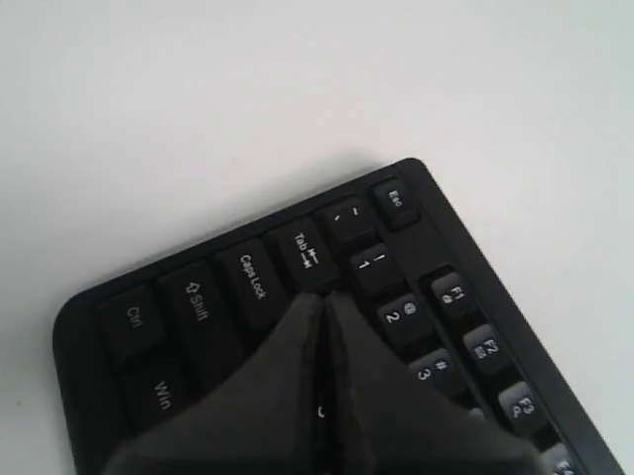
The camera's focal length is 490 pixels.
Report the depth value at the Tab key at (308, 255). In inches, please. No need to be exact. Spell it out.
six inches

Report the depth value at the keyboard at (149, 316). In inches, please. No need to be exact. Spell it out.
six inches

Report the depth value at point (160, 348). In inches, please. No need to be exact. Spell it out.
six inches

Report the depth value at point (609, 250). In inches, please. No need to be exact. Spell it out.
eight inches

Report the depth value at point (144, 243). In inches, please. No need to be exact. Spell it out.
seven inches

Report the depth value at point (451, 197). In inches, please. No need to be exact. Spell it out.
eight inches

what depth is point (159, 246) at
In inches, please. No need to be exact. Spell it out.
seven inches

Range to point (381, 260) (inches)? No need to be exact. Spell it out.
six inches

